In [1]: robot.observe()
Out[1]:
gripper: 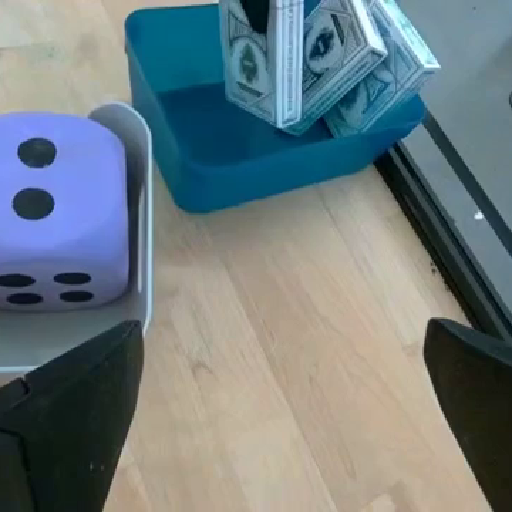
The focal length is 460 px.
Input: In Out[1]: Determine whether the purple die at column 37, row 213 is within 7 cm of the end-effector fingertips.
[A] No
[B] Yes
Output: A
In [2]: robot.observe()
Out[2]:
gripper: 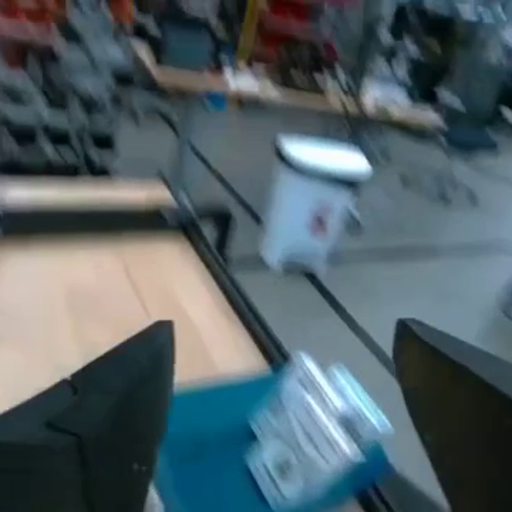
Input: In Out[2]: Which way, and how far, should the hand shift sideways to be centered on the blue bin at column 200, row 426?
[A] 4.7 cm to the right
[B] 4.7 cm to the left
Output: B
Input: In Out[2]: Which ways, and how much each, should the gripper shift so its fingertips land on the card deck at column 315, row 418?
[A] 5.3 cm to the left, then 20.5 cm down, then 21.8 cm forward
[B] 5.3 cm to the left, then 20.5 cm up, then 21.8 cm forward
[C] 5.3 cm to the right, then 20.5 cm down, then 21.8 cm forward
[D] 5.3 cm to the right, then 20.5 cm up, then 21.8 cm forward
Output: C
